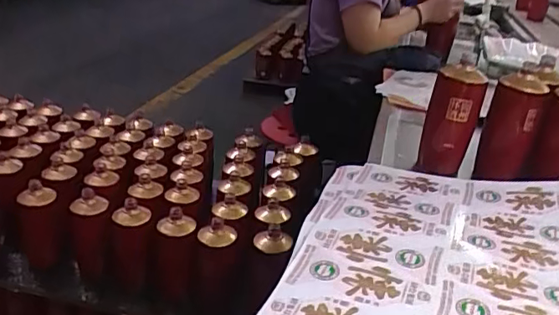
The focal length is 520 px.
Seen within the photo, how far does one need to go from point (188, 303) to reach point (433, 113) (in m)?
0.628

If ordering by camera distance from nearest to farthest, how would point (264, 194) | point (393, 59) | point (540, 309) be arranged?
point (540, 309) < point (264, 194) < point (393, 59)

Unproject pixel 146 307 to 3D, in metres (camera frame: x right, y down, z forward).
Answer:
(-0.284, 0.318, 1.112)

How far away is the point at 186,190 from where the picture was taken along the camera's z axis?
1147mm

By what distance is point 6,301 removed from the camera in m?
1.264

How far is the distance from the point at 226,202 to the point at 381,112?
0.402 meters

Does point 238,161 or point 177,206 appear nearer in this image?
point 177,206

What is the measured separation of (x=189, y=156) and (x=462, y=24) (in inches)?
56.10

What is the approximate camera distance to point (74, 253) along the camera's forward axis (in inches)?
43.03

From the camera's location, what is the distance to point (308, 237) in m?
0.665

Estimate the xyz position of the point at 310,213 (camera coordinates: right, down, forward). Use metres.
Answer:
(0.043, 0.076, 0.710)

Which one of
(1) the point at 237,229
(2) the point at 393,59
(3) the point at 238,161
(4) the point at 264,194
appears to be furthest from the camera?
(2) the point at 393,59

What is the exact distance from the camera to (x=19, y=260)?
3.775 ft

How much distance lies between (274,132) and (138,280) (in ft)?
2.535

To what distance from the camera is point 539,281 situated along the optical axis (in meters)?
0.606

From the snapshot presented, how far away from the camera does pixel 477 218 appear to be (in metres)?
0.744

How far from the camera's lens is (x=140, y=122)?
145.8 centimetres

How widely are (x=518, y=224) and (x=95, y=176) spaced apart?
2.921 ft

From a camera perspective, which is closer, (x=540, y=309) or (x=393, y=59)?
(x=540, y=309)

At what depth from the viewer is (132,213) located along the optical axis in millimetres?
1057

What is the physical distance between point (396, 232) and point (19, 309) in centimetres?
100.4

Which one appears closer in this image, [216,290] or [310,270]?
[310,270]

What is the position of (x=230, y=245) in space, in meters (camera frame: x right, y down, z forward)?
(-0.097, 0.173, 1.033)
